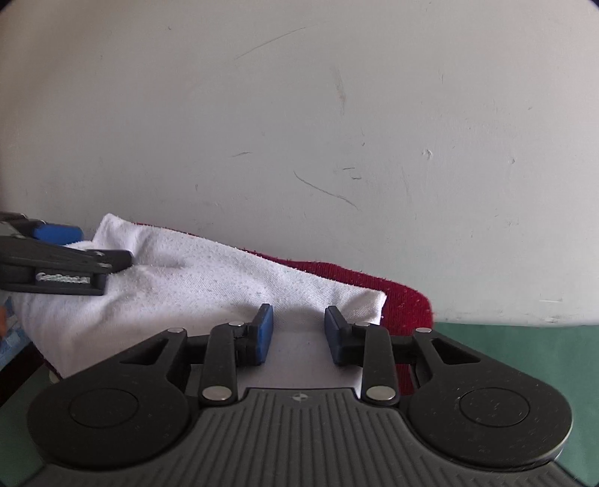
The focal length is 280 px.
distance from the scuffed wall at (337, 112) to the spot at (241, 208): 5.5 inches
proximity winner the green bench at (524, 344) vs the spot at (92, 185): The green bench at (524, 344)
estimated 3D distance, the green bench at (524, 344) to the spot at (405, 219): 6.8 inches
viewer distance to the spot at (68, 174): 15.2 inches
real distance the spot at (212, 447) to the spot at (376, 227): 9.3 inches
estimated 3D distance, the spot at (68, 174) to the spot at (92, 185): 4.1 inches
